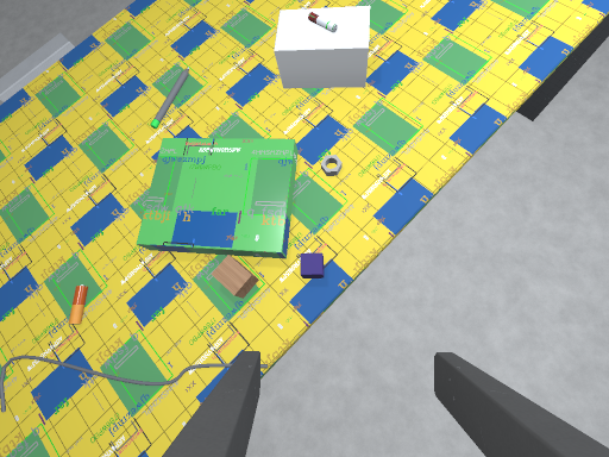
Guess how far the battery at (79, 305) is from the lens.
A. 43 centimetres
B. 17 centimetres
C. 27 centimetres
A. 43 centimetres
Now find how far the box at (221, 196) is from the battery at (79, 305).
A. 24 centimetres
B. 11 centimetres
A. 24 centimetres
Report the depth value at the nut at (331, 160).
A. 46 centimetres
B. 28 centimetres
A. 46 centimetres
